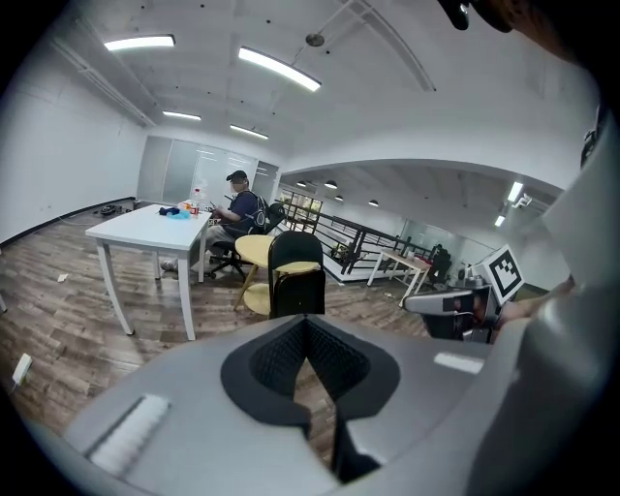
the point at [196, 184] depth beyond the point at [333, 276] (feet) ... 5.4
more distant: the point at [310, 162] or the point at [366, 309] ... point at [310, 162]
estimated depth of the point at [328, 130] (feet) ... 10.8
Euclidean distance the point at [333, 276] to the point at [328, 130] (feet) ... 12.1
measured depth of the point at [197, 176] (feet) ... 13.6
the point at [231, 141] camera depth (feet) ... 14.0
